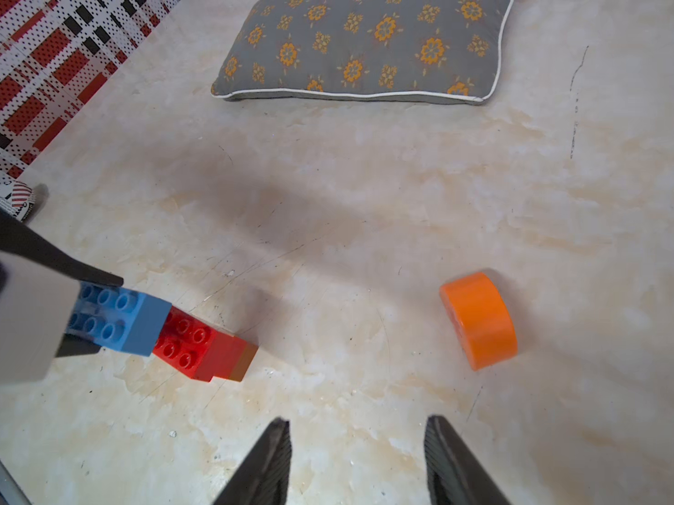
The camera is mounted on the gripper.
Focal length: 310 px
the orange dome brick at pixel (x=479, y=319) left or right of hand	right
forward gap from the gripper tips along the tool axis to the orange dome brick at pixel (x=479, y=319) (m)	0.11
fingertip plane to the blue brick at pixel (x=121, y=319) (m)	0.08
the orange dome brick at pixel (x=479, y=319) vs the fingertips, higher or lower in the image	higher
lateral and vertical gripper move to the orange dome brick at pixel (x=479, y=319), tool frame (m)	right 0.08 and down 0.04
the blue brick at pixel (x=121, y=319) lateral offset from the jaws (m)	left 0.13
